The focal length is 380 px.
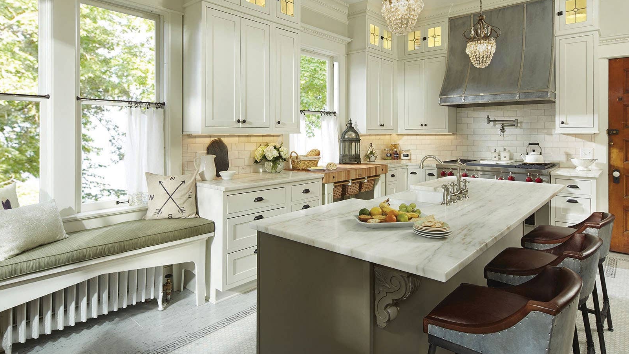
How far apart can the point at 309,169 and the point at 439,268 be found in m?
3.28

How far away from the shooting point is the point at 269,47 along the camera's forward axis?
3918 mm

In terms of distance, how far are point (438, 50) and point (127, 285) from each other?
4936 mm

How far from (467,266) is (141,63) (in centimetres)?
310

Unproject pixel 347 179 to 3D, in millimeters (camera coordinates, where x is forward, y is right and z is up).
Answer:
(4545, 389, -30)

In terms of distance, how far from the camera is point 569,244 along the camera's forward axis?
7.00 ft

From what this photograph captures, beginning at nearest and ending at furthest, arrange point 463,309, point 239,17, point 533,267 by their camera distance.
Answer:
point 463,309 → point 533,267 → point 239,17

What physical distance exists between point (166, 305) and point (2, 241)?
53.6 inches

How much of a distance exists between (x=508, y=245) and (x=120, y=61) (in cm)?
347

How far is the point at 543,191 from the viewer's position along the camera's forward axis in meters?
3.00

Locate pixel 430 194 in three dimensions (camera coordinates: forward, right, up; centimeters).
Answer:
(262, 79, -12)

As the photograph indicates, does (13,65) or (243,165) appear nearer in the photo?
(13,65)

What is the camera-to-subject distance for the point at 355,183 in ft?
15.5

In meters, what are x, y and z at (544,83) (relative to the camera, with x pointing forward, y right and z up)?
(4.51, 2.73, 1.11)

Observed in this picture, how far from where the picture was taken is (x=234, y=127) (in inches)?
145

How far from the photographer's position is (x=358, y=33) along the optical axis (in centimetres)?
534

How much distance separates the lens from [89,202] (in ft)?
10.3

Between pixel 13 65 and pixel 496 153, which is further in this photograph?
pixel 496 153

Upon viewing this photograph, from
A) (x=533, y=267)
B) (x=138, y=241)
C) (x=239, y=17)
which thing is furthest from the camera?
(x=239, y=17)

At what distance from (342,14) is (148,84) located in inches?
119

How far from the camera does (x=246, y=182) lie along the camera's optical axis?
3439mm

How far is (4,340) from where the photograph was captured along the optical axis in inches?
96.7

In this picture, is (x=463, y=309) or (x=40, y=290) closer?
(x=463, y=309)
